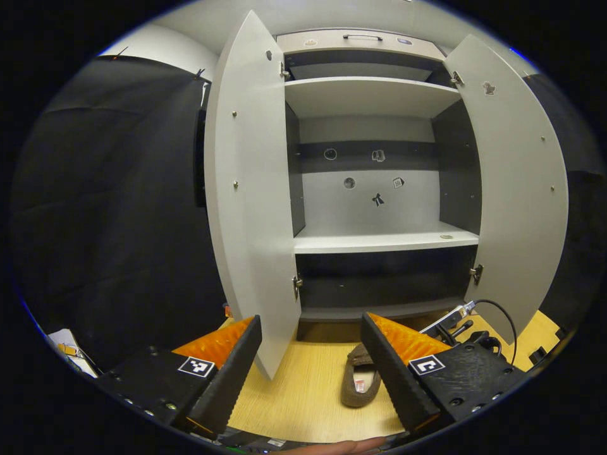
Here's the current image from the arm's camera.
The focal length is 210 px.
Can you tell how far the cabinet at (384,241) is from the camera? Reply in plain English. 433 millimeters from the camera.
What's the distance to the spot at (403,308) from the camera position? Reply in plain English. About 437 millimeters.
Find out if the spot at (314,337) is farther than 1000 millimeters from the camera no
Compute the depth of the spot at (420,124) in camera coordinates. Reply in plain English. Its depth is about 555 millimeters.
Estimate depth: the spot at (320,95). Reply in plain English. Maybe 431 millimeters.
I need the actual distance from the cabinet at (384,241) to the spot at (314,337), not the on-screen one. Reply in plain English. The distance is about 368 millimeters.
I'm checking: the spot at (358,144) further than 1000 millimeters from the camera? no
